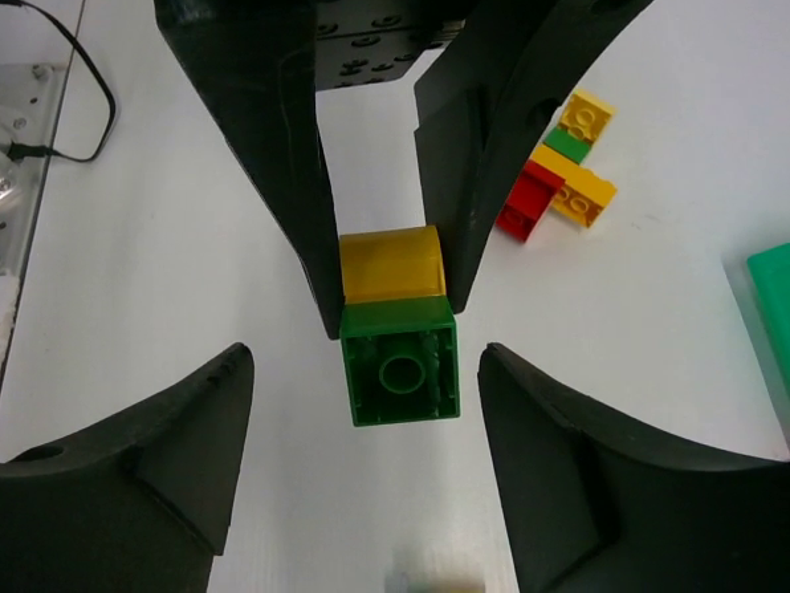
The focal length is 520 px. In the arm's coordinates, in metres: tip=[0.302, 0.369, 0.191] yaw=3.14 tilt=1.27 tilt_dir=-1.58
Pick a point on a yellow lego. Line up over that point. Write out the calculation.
Yellow lego: pixel (390, 264)
Where the gripper would land: (365, 365)
Error right in the picture: about 0.008 m
Error up in the picture: about 0.032 m
Picture right, in the arm's axes = (cos(yaw), sin(yaw)) = (cos(3.14), sin(3.14)) = (-1.000, 0.002)
Picture up, in the arm's axes = (-sin(yaw), cos(yaw)) = (-0.002, -1.000)
Move = error right * picture right + error up * picture up = 0.008 * (-1.000, 0.002) + 0.032 * (-0.002, -1.000) = (-0.008, -0.032) m
Target = tip + move = (0.302, 0.369) + (-0.008, -0.032) = (0.294, 0.337) m
Distance to move = sqrt((-0.008)^2 + (-0.032)^2) = 0.033 m
Lined up before the move (within 0.02 m)? 0.033 >= 0.02, so no
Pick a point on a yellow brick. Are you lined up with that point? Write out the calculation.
Yellow brick: pixel (585, 118)
Where the gripper would land: (365, 365)
Error right in the picture: about 0.159 m
Error up in the picture: about 0.213 m
Picture right, in the arm's axes = (cos(yaw), sin(yaw)) = (cos(3.14), sin(3.14)) = (-1.000, 0.002)
Picture up, in the arm's axes = (-sin(yaw), cos(yaw)) = (-0.002, -1.000)
Move = error right * picture right + error up * picture up = 0.159 * (-1.000, 0.002) + 0.213 * (-0.002, -1.000) = (-0.159, -0.213) m
Target = tip + move = (0.302, 0.369) + (-0.159, -0.213) = (0.143, 0.156) m
Distance to move = sqrt((-0.159)^2 + (-0.213)^2) = 0.266 m
Lined up (within 0.02 m)? 0.266 >= 0.02, so no
